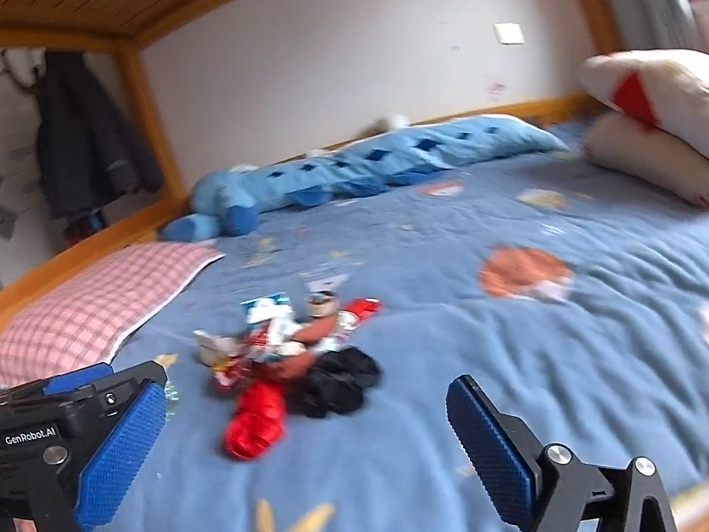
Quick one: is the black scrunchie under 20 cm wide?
Yes.
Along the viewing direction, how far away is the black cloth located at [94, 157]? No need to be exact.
109 cm.
